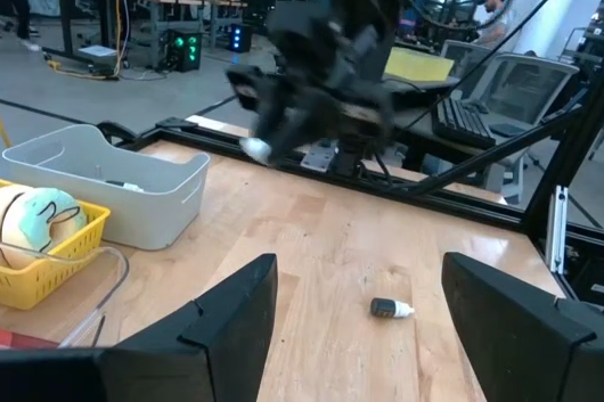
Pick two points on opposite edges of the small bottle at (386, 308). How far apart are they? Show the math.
True size: about 5.1 cm
Edge pixels: (370, 308), (413, 308)
Apparent size = 413 - 370 = 43 px
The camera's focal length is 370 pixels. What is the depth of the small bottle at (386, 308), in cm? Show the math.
Depth = focal length * true size / apparent size = 370 * 5.1 / 43 = 43.9 cm
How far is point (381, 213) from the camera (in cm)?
63.4
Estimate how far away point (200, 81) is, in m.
4.308
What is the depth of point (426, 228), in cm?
62.2
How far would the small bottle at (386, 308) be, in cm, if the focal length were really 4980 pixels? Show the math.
Depth = focal length * true size / apparent size = 4980 * 5.1 / 43 = 590.7 cm
